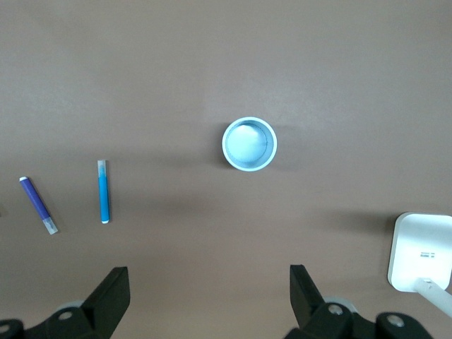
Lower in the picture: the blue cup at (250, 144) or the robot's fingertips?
the robot's fingertips
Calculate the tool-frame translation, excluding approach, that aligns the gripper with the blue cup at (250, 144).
right by 2.3 in, up by 2.6 in
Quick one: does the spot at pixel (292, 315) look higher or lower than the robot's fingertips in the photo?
lower
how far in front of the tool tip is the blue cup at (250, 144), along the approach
15.3 in
